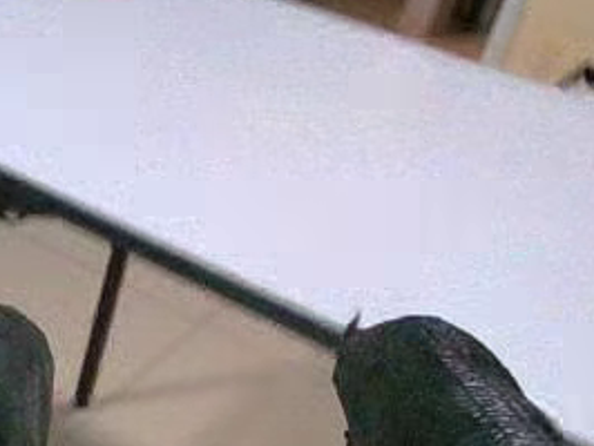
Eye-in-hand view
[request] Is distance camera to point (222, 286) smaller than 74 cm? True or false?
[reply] true
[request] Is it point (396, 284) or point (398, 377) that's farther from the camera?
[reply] point (396, 284)
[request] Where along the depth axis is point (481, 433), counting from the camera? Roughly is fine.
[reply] 7 cm
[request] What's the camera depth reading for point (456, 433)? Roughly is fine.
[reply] 8 cm
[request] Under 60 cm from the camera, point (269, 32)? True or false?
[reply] false
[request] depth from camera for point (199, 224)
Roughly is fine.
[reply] 49 cm
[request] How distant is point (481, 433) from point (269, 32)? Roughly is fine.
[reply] 83 cm
